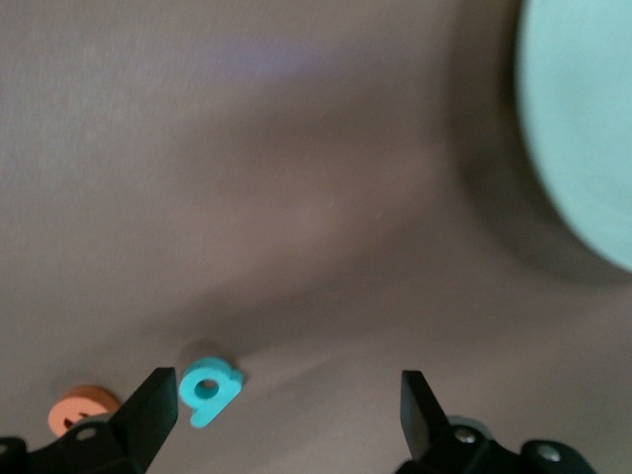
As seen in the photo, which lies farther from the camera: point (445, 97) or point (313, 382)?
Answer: Point (313, 382)
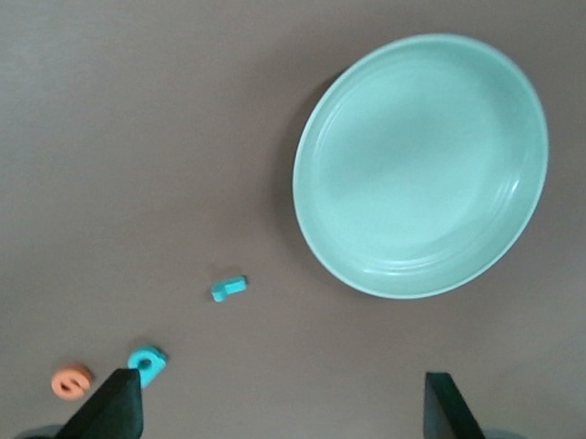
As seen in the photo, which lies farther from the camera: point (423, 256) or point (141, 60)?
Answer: Point (423, 256)
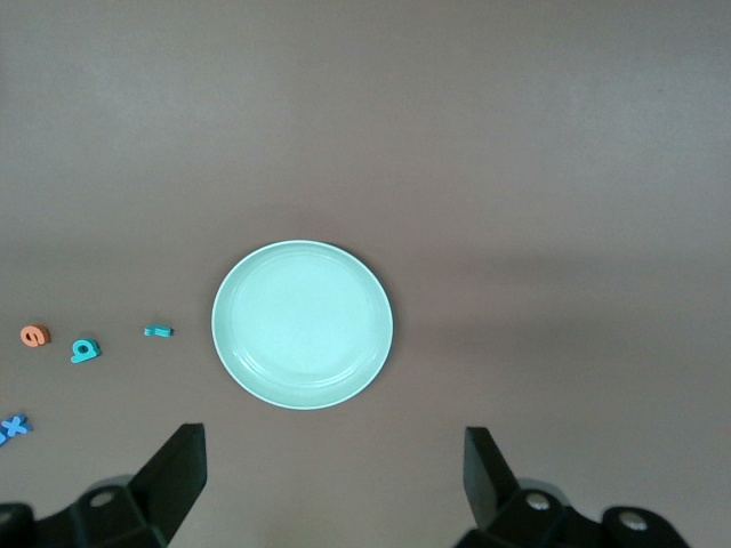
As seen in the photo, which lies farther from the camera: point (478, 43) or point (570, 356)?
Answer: Point (570, 356)
